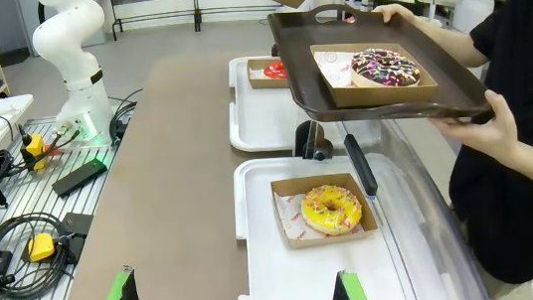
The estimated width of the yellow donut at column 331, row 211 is 3.5 in.
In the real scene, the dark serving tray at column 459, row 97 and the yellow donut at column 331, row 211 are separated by 10.5 in, point to point.
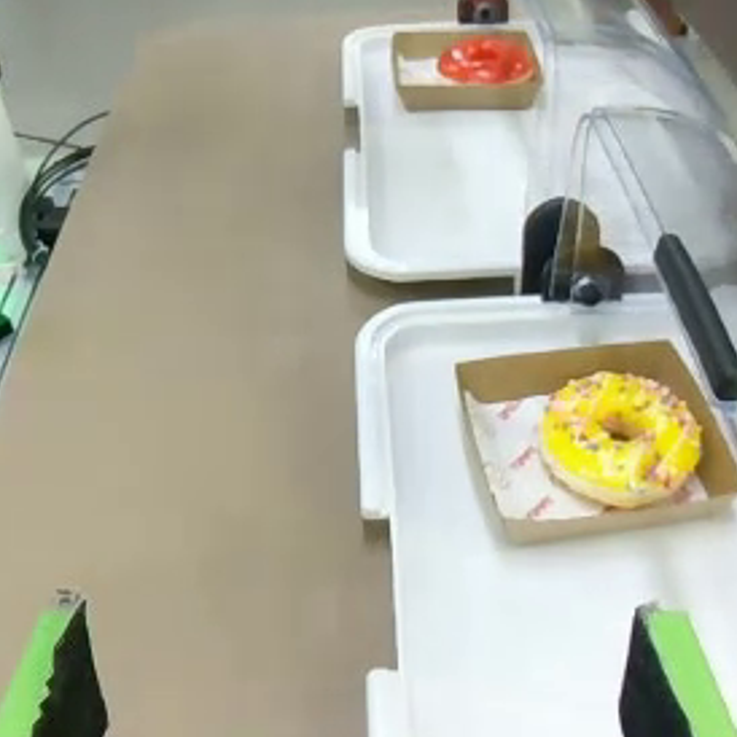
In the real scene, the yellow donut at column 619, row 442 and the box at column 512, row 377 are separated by 3.4 in, point to point.
